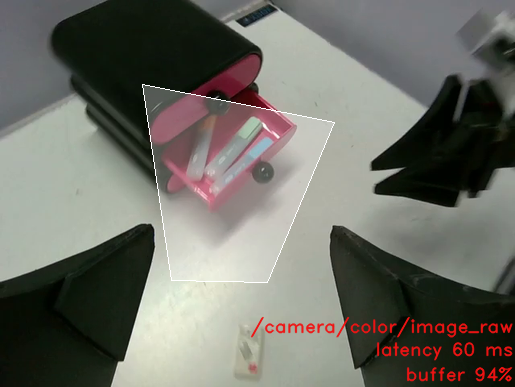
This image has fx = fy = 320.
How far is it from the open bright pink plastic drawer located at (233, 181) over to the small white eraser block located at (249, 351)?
Roughly 21.4 cm
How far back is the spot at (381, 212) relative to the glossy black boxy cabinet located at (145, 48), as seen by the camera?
Roughly 13.4 cm
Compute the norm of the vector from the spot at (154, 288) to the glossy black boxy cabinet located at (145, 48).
Roughly 30.2 cm
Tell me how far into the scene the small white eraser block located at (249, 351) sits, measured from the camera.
Roughly 39.5 cm
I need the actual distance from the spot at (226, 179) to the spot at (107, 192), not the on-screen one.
Roughly 20.1 cm
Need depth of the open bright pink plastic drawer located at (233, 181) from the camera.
Roughly 40.5 cm
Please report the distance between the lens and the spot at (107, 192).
Roughly 48.3 cm
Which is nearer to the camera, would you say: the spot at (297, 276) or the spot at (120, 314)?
The spot at (120, 314)
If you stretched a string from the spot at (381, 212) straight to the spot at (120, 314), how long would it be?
Roughly 46.7 cm
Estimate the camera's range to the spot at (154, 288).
Roughly 42.4 cm
